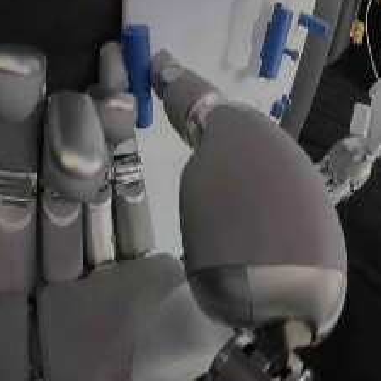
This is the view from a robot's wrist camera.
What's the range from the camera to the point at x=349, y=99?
206.8 centimeters

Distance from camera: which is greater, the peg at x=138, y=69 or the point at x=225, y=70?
the point at x=225, y=70

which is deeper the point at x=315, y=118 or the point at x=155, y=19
the point at x=315, y=118

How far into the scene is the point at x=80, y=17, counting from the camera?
9.0 centimeters

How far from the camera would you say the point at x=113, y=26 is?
10.5 centimeters

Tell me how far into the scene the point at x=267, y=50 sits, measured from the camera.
19.6 centimeters

